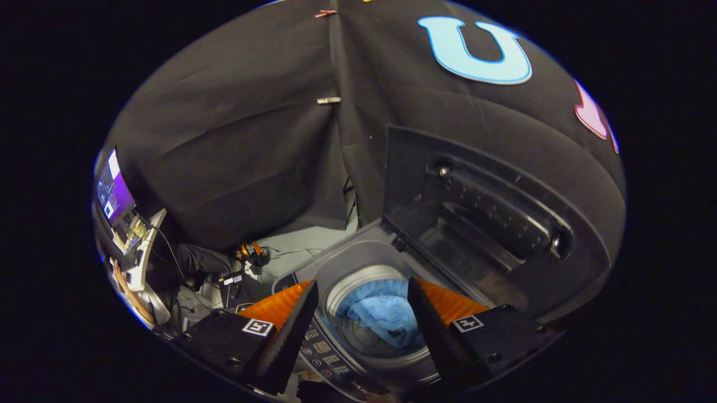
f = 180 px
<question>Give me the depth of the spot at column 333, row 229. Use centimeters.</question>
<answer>About 115.4 centimeters.</answer>
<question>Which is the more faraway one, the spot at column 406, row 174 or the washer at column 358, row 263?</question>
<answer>I'd go with the washer at column 358, row 263.</answer>
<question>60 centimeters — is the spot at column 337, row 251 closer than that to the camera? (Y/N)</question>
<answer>Y</answer>
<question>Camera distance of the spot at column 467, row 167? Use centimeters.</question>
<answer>It's about 15.5 centimeters away.</answer>
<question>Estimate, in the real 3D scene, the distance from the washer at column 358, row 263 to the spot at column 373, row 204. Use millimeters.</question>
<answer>Roughly 685 millimeters.</answer>
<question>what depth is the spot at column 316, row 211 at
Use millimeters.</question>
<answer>That's 1121 millimeters.</answer>
